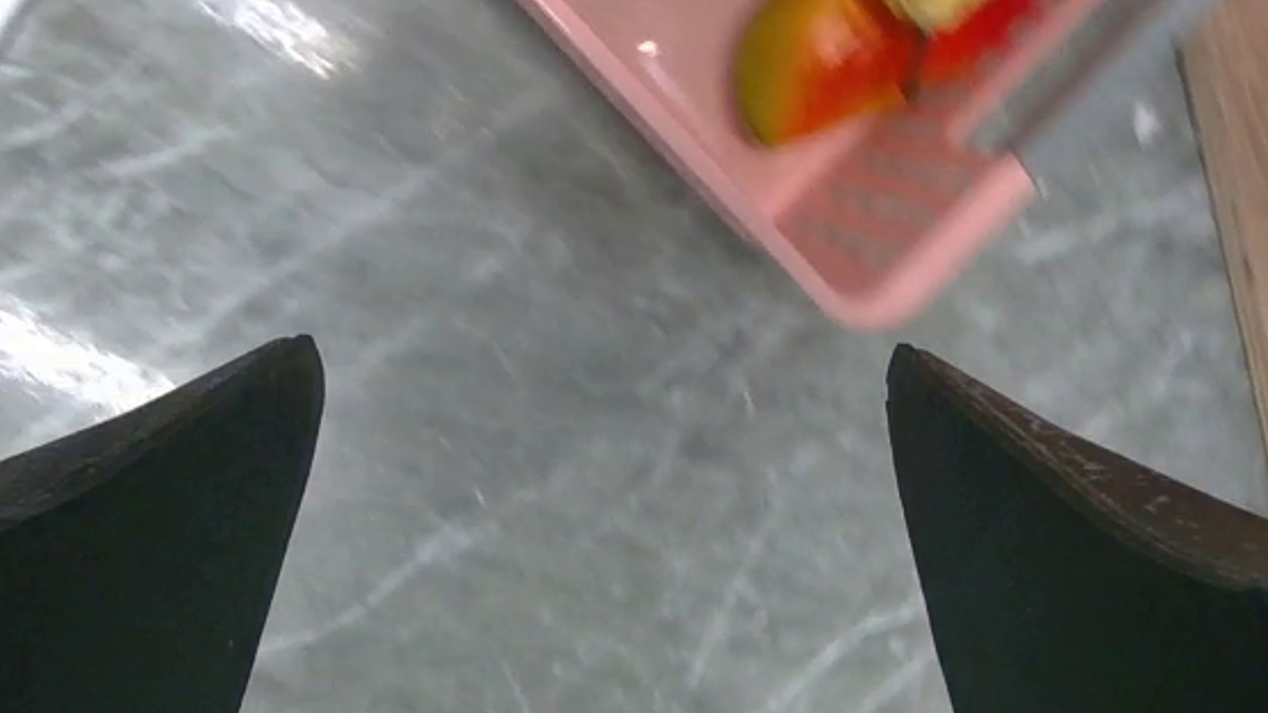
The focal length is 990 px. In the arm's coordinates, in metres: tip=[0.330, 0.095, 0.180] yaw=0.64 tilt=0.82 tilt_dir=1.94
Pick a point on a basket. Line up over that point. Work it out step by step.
Basket: at (868, 203)
Where the gripper would land: (478, 251)
Error right in the image ≈ 0.110 m
Error up in the image ≈ 0.017 m
Image right, in the arm's axes = (cos(yaw), sin(yaw)) = (cos(0.64), sin(0.64)) = (0.802, 0.597)
Image up, in the arm's axes = (-sin(yaw), cos(yaw)) = (-0.597, 0.802)
Move = error right × image right + error up × image up = 0.110 × (0.802, 0.597) + 0.017 × (-0.597, 0.802) = (0.078, 0.079) m
New position = tip + move = (0.330, 0.095) + (0.078, 0.079) = (0.408, 0.174) m
Length of the move = √(0.078² + 0.079²) = 0.111 m
Lined up before moving (within 0.02 m)? 0.111 ≥ 0.02, so no
